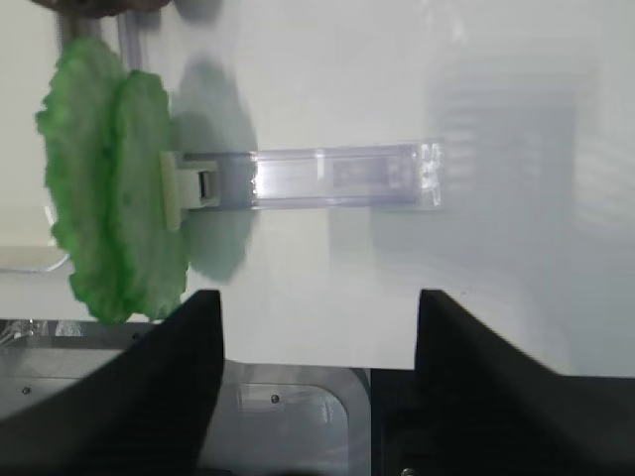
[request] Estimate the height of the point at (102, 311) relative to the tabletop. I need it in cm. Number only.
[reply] 10.2
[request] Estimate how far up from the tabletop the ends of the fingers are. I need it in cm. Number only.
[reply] 15.6
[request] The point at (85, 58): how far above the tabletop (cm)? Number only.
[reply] 9.6
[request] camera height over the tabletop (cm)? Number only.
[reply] 27.3
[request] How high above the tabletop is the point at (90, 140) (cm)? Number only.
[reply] 10.5
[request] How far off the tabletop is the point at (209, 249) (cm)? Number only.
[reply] 0.0
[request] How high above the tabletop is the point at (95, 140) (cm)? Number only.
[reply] 10.2
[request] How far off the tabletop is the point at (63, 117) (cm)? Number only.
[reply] 11.8
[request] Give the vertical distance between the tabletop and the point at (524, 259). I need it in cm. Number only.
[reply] 0.0
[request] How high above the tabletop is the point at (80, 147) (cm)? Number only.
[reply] 11.2
